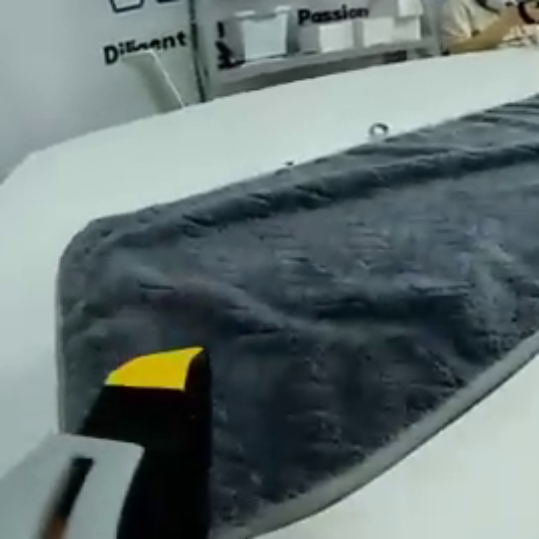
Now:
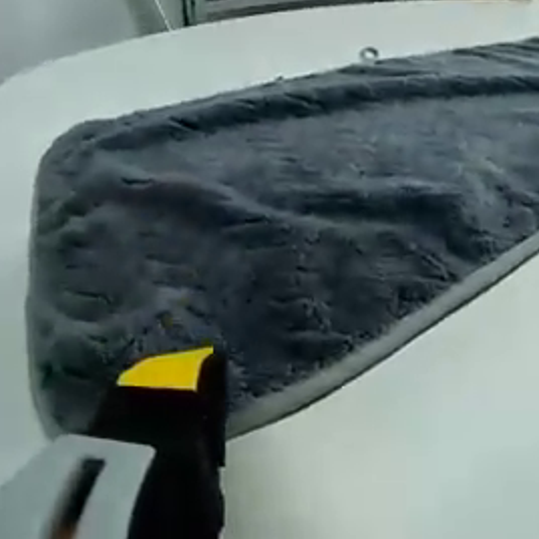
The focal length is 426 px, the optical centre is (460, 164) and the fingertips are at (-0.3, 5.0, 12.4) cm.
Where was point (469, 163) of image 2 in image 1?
[478, 254]
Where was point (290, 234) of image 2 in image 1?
[303, 344]
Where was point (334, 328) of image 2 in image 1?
[346, 438]
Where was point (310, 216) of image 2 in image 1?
[322, 322]
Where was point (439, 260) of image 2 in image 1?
[446, 365]
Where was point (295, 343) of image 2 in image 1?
[310, 454]
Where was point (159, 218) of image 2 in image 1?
[177, 326]
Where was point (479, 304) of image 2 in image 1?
[487, 406]
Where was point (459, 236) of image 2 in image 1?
[466, 338]
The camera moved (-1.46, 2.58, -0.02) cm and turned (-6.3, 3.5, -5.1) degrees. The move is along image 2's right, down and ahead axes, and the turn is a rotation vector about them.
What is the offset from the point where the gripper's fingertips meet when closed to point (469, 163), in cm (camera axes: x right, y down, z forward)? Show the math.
Match in image 1: (478, 254)
Lens distortion: small
With the camera's turn undone = (478, 254) rotated by (6.3, -3.5, 5.1) degrees = (446, 206)
Disparity in y = 206 - 163 = 43 px
Pixels from centre = 206 - 164 = 42 px
Depth = (focal length * move down - pixels from centre * move ahead) / disparity = (426 * 2.58 - 42 * (-0.02)) / 43 = (1099.08 - (-0.84)) / 43 = 1099.92 / 43 = 25.6 cm
Right of the camera = (x - centre x) * depth / focal length = (469 - 460) * 25.6 / 426 = 0.5 cm
Down from the camera = (y - centre y) * depth / focal length = (163 - 164) * 25.6 / 426 = -0.1 cm
Offset = (right, down, depth) - fingertips = (0.5, -0.1, 25.6) - (-0.3, 5.0, 12.4) = (0.8, -5.1, 13.2) cm
Between the fingers? no
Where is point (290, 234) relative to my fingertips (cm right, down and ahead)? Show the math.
Match in image 1: (303, 344)
Lens distortion: too large to triangulate
Depth by eye ~ 18.3 cm
Right of the camera ~ -7.8 cm
Down from the camera ~ 3.2 cm
Offset = (right, down, depth) - fingertips = (-7.8, 3.2, 18.3) - (-0.3, 5.0, 12.4) = (-7.5, -1.8, 5.9) cm
Between the fingers? no
